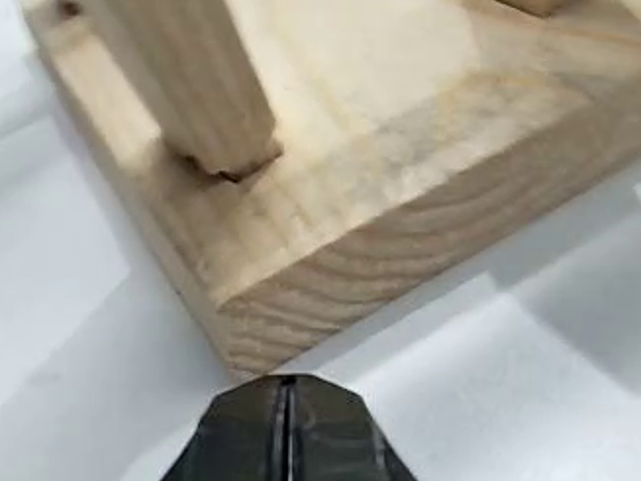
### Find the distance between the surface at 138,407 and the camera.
125 millimeters

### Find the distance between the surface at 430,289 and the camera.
136 millimeters

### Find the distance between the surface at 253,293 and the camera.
117 millimeters

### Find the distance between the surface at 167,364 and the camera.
133 millimeters

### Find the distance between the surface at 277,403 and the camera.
81 millimeters

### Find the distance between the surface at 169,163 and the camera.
155 millimeters

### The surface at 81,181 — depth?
206 millimeters

